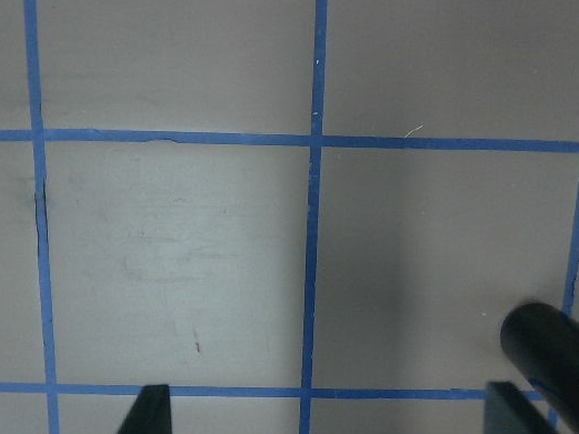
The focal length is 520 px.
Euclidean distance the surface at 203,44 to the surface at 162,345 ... 27.3 cm
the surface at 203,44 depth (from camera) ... 43.1 cm
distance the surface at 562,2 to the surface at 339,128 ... 21.3 cm
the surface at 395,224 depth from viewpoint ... 46.4 cm
